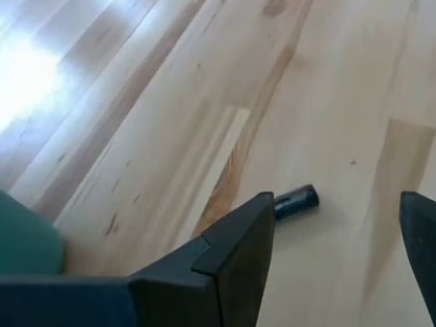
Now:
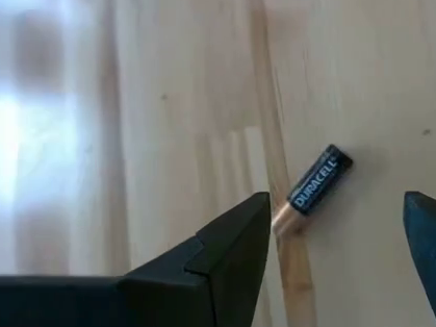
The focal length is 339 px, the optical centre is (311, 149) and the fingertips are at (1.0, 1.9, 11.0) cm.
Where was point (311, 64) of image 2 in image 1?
[304, 93]
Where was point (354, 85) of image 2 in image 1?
[323, 117]
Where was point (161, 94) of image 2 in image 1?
[198, 62]
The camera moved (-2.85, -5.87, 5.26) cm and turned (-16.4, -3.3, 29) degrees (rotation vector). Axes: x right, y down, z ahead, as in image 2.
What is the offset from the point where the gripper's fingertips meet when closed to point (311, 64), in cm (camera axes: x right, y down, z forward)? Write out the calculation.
In image 1: (304, 93)
Lens distortion: small
Without the rotation = (304, 93) rotated by (16.4, 3.3, -29) degrees = (269, -3)
Parallax in y = -3 − 64 = -67 px
Pixels from centre = -3 − 149 = -152 px
Depth = (focal length × move down − pixels from centre × move ahead) ÷ parallax = (339 × (-5.87) − (-152) × 5.26) ÷ (-67) = (-1989.93 − (-799.52)) ÷ (-67) = -1190.41 ÷ (-67) = 17.8 cm
Right of the camera = (x − centre x) × depth ÷ focal length = (311 − 311) × 17.8 ÷ 339 = 0.0 cm
Down from the camera = (y − centre y) × depth ÷ focal length = (64 − 149) × 17.8 ÷ 339 = -4.5 cm
Offset = (right, down, depth) − fingertips = (0.0, -4.5, 17.8) − (1.0, 1.9, 11.0) = (-1.0, -6.4, 6.8) cm
If I closed now, would that point be between the fingertips? no
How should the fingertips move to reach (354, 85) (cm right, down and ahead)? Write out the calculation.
In image 1: (323, 117)
Lens distortion: small
Without the rotation = (323, 117) rotated by (16.4, 3.3, -29) degrees = (300, 11)
Parallax in y = 11 − 85 = -74 px
Pixels from centre = 11 − 149 = -138 px
Depth = (focal length × move down − pixels from centre × move ahead) ÷ parallax = (339 × (-5.87) − (-138) × 5.26) ÷ (-74) = (-1989.93 − (-725.88)) ÷ (-74) = -1264.05 ÷ (-74) = 17.1 cm
Right of the camera = (x − centre x) × depth ÷ focal length = (354 − 311) × 17.1 ÷ 339 = 2.2 cm
Down from the camera = (y − centre y) × depth ÷ focal length = (85 − 149) × 17.1 ÷ 339 = -3.2 cm
Offset = (right, down, depth) − fingertips = (2.2, -3.2, 17.1) − (1.0, 1.9, 11.0) = (1.2, -5.1, 6.1) cm
If I closed now, would that point be between the fingertips? no
